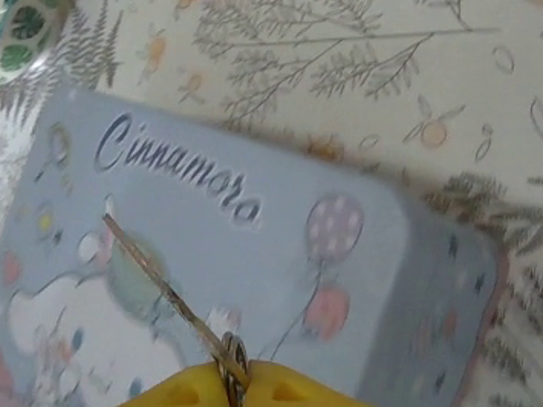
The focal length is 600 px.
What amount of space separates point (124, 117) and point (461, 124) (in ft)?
0.386

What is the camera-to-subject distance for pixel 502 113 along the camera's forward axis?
0.203 meters

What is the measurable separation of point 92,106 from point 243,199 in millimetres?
88

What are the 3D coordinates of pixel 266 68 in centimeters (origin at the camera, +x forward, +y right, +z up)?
(27.1, -0.2, 6.2)

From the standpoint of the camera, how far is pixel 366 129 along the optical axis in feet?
0.768

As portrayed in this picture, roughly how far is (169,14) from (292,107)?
0.112 meters

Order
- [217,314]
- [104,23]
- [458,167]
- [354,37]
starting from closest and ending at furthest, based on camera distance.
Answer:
1. [217,314]
2. [458,167]
3. [354,37]
4. [104,23]

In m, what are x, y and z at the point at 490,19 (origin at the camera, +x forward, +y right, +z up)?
(0.211, 0.076, 0.065)

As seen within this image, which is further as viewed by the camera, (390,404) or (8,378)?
(8,378)

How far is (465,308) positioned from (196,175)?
8.6 cm

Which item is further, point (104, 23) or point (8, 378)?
point (104, 23)

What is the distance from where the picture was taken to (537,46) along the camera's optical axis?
0.656ft

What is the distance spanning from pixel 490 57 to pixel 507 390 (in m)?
0.109

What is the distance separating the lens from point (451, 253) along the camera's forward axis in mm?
160

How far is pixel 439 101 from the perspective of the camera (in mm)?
218

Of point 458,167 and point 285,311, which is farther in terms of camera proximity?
point 458,167

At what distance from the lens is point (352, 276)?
14.2cm

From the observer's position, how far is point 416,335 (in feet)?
0.498

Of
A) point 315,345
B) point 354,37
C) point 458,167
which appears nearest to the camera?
point 315,345

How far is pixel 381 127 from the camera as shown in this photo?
0.230 metres

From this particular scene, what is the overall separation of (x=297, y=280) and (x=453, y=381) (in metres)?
0.065

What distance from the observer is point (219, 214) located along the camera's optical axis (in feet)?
0.560

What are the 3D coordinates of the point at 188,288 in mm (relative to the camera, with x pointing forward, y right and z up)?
(174, -24, -24)
